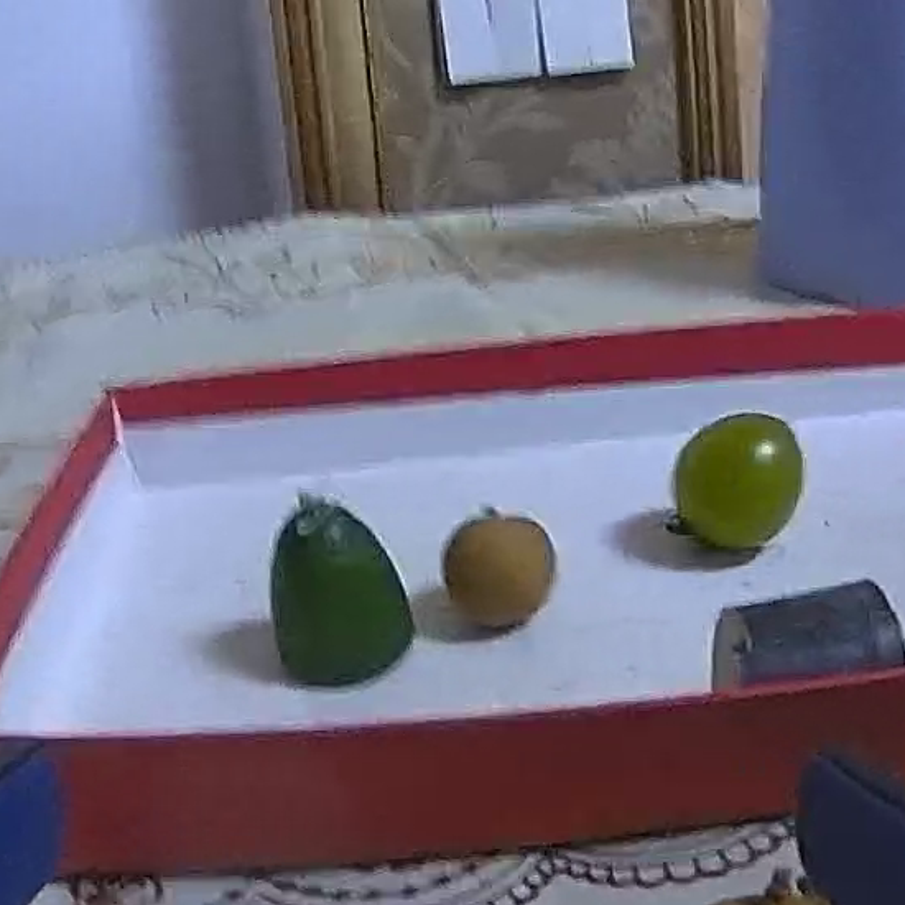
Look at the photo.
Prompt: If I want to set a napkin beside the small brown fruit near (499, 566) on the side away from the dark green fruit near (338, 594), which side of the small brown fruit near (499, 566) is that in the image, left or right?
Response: right

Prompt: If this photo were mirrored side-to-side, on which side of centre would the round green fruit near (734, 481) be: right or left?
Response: left

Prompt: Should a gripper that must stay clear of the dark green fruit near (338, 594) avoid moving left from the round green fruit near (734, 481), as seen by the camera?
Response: yes

